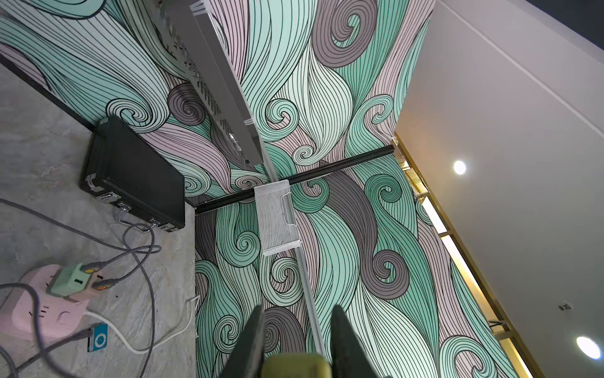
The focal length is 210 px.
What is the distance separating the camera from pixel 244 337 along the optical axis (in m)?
0.075

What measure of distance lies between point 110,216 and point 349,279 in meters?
0.753

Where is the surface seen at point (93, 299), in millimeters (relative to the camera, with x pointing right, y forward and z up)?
(-424, 438, -207)

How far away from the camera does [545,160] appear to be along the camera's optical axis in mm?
1289

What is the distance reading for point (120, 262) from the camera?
20.55 inches

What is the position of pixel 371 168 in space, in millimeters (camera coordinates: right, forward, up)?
(340, 979, 107)

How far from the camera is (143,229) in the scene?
2.024 feet

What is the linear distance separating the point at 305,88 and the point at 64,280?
0.661 metres

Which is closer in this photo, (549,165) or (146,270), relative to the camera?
(146,270)

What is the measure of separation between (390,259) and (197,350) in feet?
2.523

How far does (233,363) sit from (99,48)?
0.656 m

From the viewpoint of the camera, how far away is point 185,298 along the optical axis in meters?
0.711

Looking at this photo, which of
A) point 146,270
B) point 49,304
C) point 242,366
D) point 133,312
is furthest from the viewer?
point 146,270

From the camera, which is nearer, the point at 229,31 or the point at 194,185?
the point at 229,31

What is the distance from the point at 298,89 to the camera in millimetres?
640

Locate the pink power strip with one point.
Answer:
(29, 314)

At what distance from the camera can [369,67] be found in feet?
2.086

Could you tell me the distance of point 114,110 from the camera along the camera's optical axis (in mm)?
563
